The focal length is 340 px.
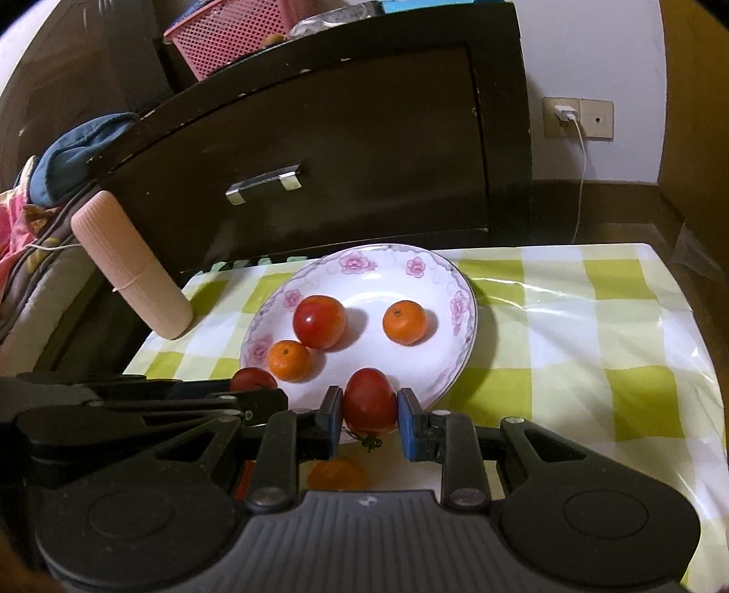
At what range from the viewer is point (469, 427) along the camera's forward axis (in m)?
0.088

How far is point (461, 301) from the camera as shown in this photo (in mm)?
236

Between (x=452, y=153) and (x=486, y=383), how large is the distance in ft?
0.700

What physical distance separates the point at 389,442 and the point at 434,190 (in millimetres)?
245

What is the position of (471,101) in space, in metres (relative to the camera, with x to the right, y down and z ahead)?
(0.092, -0.191, 0.247)

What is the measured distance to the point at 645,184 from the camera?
568mm

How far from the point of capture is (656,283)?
20.6 centimetres

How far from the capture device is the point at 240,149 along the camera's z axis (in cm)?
31.5

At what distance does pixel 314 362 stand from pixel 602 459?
0.758 ft

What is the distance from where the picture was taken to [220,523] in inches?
1.81

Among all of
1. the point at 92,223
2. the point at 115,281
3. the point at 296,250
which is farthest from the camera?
the point at 296,250

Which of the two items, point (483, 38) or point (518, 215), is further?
point (518, 215)

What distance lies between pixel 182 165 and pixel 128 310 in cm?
26.3

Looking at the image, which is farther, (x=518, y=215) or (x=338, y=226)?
(x=338, y=226)

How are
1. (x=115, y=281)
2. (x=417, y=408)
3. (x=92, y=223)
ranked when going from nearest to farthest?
(x=417, y=408), (x=92, y=223), (x=115, y=281)

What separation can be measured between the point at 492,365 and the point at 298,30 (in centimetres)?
44.6

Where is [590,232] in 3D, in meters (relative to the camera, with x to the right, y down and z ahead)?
(0.545, -0.206, 0.682)

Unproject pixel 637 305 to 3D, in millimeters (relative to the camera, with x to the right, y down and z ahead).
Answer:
(206, -9, 199)

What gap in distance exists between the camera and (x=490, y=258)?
0.285m

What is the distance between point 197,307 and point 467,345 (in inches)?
13.15

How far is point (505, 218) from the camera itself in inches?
13.09

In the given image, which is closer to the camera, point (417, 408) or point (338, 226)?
point (417, 408)

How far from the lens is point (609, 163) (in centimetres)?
57.7
